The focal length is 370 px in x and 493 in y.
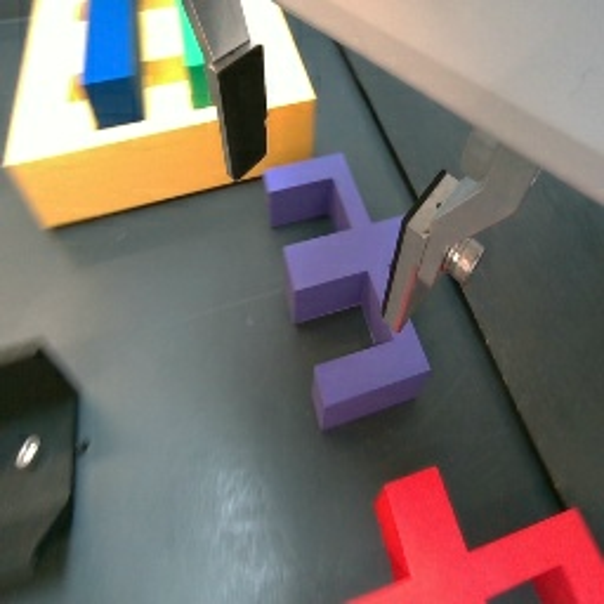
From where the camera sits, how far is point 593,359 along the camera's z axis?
0.686ft

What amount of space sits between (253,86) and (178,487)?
0.563ft

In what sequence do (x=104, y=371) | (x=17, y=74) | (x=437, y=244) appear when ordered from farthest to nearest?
1. (x=17, y=74)
2. (x=104, y=371)
3. (x=437, y=244)

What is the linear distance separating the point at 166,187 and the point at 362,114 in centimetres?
20.3

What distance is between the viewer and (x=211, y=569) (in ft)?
0.65

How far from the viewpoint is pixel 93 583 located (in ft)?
0.64

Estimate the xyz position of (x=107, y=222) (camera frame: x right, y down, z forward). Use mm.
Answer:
(-158, -50, 308)

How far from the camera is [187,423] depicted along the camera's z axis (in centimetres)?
23.4

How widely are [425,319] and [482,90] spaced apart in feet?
0.72

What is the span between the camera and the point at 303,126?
309 millimetres

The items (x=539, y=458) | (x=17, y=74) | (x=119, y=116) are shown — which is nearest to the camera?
(x=539, y=458)

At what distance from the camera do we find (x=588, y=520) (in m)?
0.20

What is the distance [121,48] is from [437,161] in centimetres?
25.7

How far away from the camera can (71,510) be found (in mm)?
209

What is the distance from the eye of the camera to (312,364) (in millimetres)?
253

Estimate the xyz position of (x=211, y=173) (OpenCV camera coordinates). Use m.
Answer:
(-0.072, -0.082, 0.313)

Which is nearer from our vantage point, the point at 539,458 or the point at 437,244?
the point at 437,244

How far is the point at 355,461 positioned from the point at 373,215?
0.16m

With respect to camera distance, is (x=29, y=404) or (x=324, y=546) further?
(x=29, y=404)

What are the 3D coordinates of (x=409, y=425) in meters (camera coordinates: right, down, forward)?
(0.073, 0.060, 0.235)

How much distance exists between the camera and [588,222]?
22.1 cm

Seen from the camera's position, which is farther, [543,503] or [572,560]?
[543,503]

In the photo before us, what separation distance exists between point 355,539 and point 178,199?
0.24 metres
